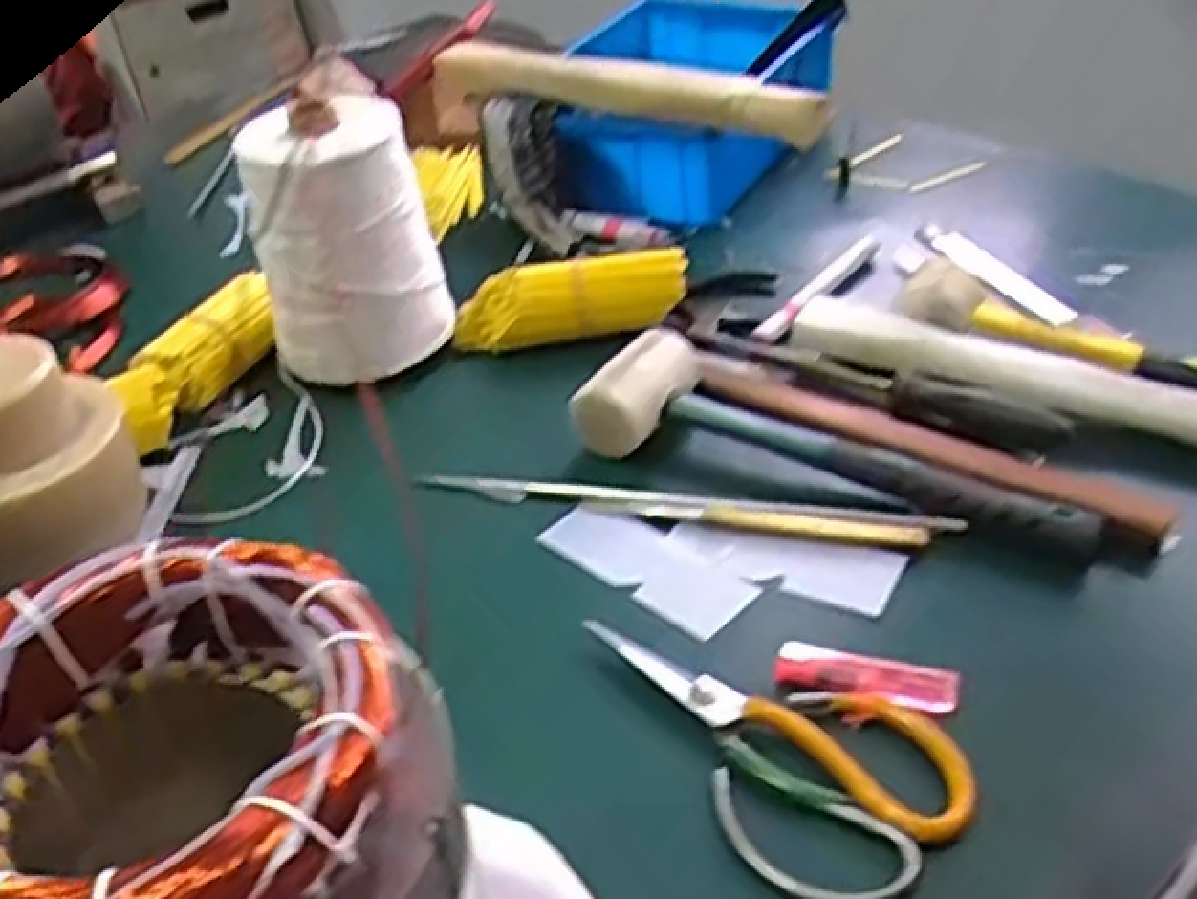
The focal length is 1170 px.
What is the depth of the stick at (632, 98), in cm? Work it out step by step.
Edge pixels: (434, 73), (833, 116)
True size ≈ 30.1 cm
Size in pixels = √((833 - 434)² + (116 - 73)²) = 401 px
Depth = focal length · true size / size in pixels = 1170 · 30.1 / 401 = 87.8 cm
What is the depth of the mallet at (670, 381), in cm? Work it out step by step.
Edge pixels: (568, 405), (1101, 520)
True size ≈ 29.7 cm
Size in pixels = √((1101 - 568)² + (520 - 405)²) = 545 px
Depth = focal length · true size / size in pixels = 1170 · 29.7 / 545 = 63.8 cm
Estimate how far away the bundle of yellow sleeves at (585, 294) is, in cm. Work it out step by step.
Edge pixels: (457, 318), (687, 280)
True size ≈ 15.4 cm
Size in pixels = √((687 - 457)² + (318 - 280)²) = 233 px
Depth = focal length · true size / size in pixels = 1170 · 15.4 / 233 = 77.3 cm
